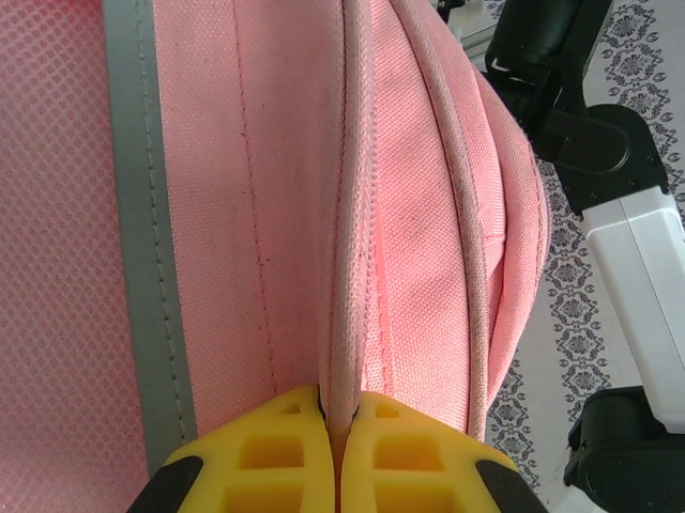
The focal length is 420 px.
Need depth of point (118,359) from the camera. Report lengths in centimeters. 9.4 cm.
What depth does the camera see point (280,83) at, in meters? 0.101 m.
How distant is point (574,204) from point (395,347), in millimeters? 249 mm.
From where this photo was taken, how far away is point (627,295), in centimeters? 30.1 cm.
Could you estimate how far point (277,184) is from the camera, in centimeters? 10.1 cm.
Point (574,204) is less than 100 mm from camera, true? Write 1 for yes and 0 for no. 0
